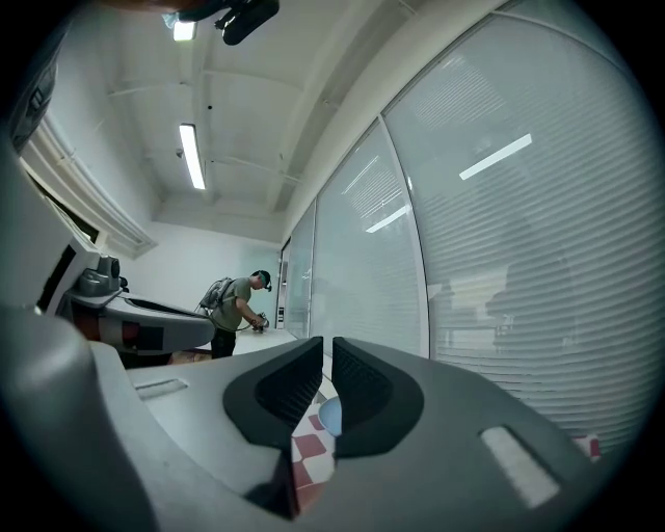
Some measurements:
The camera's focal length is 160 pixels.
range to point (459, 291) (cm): 38.8
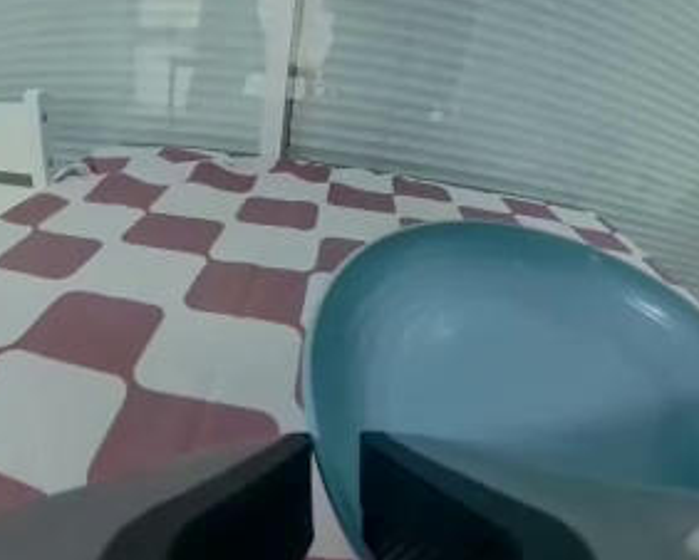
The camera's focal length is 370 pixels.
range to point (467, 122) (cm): 50.9
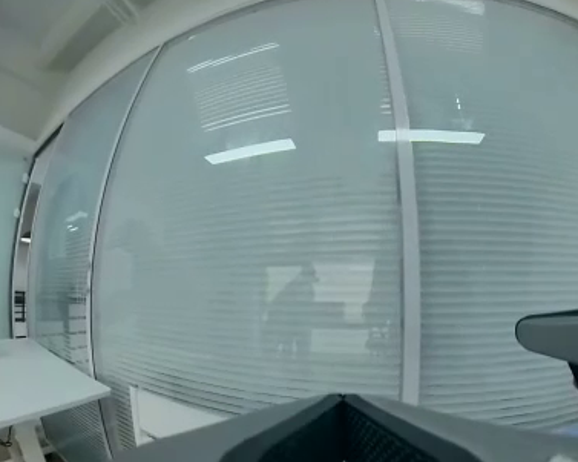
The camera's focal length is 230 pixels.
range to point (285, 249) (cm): 51.3
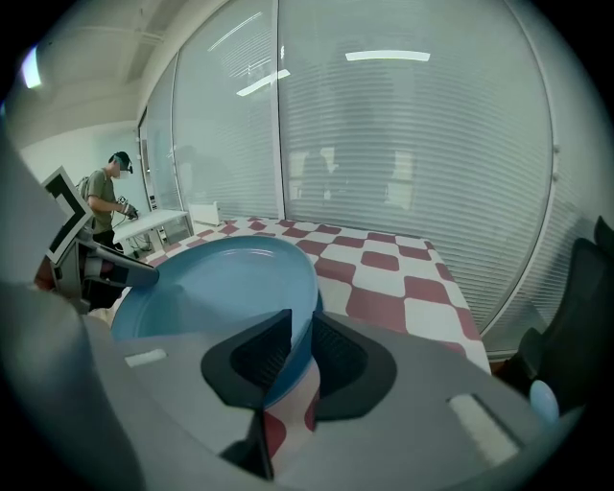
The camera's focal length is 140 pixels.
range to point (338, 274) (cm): 26.5
